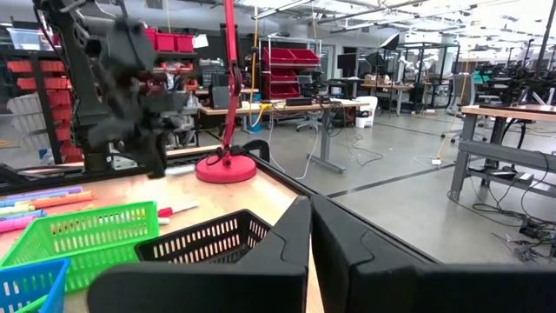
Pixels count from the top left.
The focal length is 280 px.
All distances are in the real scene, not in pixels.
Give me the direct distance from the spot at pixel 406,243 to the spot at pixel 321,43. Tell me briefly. 18.0 ft
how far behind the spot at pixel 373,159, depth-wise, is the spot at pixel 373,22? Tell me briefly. Approximately 5.8 ft.
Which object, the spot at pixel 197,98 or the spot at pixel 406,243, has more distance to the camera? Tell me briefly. I think the spot at pixel 197,98.
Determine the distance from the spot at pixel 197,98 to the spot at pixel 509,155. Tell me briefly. Somewhere around 7.8 ft.
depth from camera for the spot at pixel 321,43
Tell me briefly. Roughly 17.5 ft from the viewpoint.
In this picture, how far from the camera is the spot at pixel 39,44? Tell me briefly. I'd say 6.9 ft.
